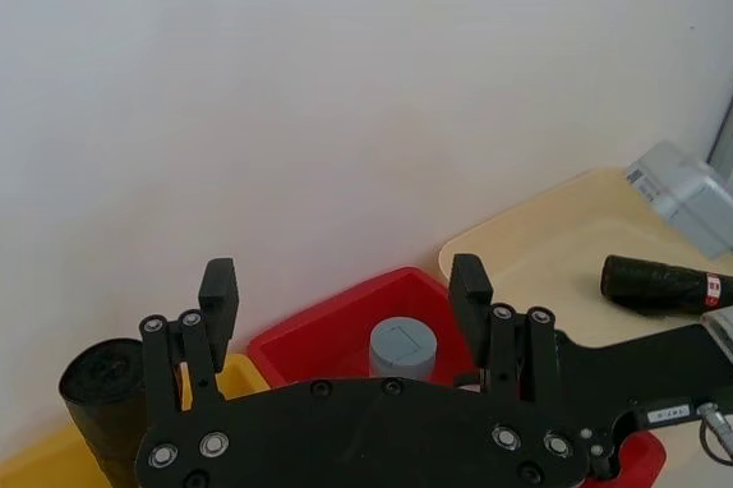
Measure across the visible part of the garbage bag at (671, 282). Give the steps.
Physical span ≈ 4.8 cm
Edge pixels: (666, 313), (674, 265)
Span in pixels = √((674 - 666)² + (313 - 265)²) = 49 px
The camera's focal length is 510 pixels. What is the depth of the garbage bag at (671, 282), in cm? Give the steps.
Distance from the camera = focal length × physical span / span in pixels = 510 × 4.8 / 49 = 50.0 cm
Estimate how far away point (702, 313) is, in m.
0.480
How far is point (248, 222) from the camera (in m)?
0.365
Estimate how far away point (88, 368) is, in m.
0.258
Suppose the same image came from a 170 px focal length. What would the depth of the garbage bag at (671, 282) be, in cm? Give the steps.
Distance from the camera = focal length × physical span / span in pixels = 170 × 4.8 / 49 = 16.7 cm
